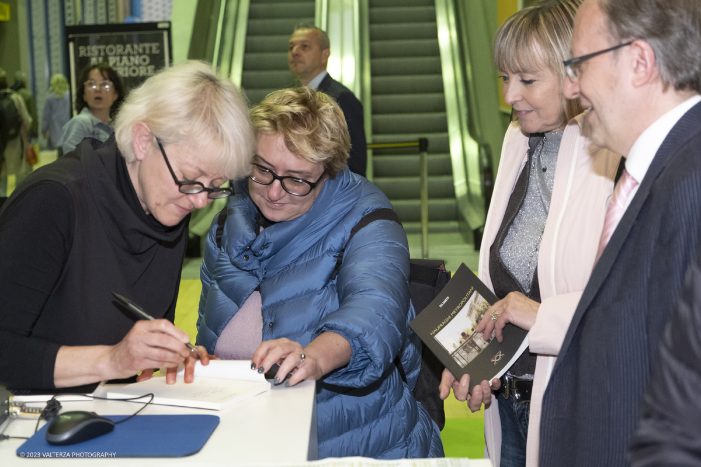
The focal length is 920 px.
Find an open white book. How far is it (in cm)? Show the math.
Location: (203, 388)
Edge pixels: (106, 395), (266, 381)
Apparent span = sqrt((266 - 106)^2 + (395 - 381)^2) = 161 px
Actual span: about 23.3 cm
Distance from the camera = focal length * actual span / apparent span = 920 * 23.3 / 161 = 133.1 cm
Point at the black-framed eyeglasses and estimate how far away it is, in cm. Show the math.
Location: (194, 184)
Edge pixels: (155, 141), (224, 197)
Apparent span = sqrt((224 - 155)^2 + (197 - 141)^2) = 89 px
Actual span: about 13.9 cm
Distance from the camera = focal length * actual span / apparent span = 920 * 13.9 / 89 = 143.7 cm
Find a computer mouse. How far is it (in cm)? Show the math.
Location: (76, 428)
Edge pixels: (46, 432), (113, 422)
Apparent span = sqrt((113 - 46)^2 + (432 - 422)^2) = 68 px
Actual span: about 8.6 cm
Distance from the camera = focal length * actual span / apparent span = 920 * 8.6 / 68 = 116.4 cm
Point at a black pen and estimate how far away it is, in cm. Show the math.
Location: (142, 313)
Edge pixels: (112, 292), (196, 351)
Apparent span = sqrt((196 - 112)^2 + (351 - 292)^2) = 103 px
Actual span: about 15.2 cm
Distance from the camera = focal length * actual span / apparent span = 920 * 15.2 / 103 = 135.8 cm
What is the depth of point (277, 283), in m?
1.527
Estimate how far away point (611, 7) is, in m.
1.107
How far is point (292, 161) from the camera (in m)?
1.582
